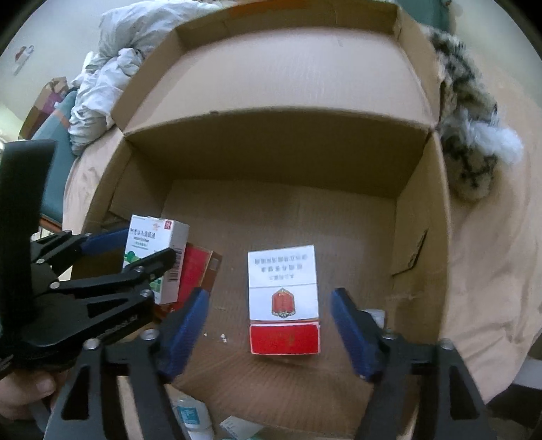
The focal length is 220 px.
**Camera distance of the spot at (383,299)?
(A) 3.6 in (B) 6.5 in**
(B)

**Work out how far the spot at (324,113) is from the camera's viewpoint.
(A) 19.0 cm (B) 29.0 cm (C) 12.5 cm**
(C)

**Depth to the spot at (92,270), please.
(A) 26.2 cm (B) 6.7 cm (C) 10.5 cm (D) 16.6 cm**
(D)

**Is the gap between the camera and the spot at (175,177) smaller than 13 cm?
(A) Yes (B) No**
(B)

